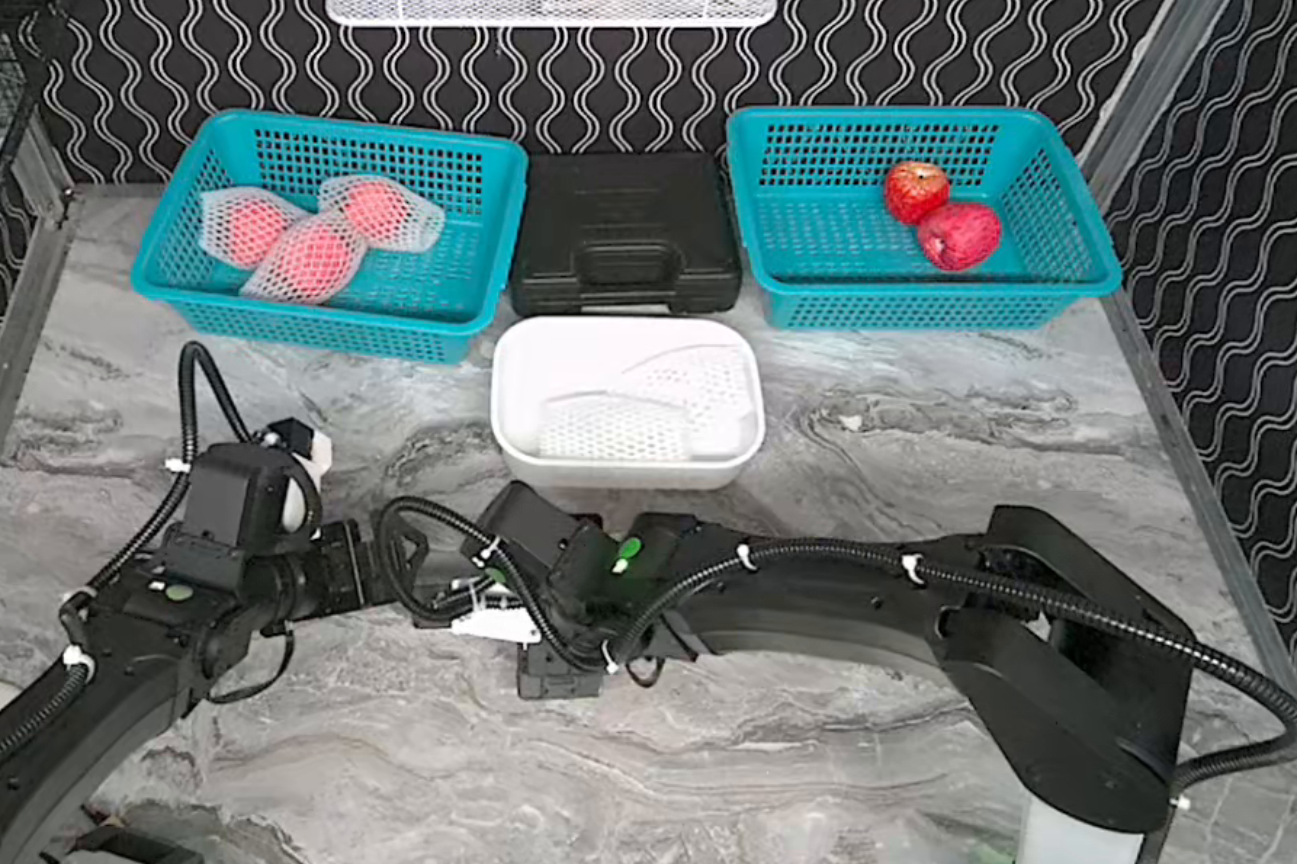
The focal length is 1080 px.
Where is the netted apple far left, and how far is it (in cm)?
(240, 221), 109.9 cm
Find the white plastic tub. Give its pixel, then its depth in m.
(588, 401), 0.983 m
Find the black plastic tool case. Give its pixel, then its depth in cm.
(602, 234), 111.4 cm
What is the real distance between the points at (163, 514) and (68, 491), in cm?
35.9
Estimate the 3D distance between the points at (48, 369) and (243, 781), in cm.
46.4
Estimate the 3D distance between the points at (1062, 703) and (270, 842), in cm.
58.7
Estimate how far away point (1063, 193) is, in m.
1.102
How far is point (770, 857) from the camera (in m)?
0.801
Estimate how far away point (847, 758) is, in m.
0.856
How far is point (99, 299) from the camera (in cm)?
113.8
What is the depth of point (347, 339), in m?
1.051
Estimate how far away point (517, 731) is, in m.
0.862
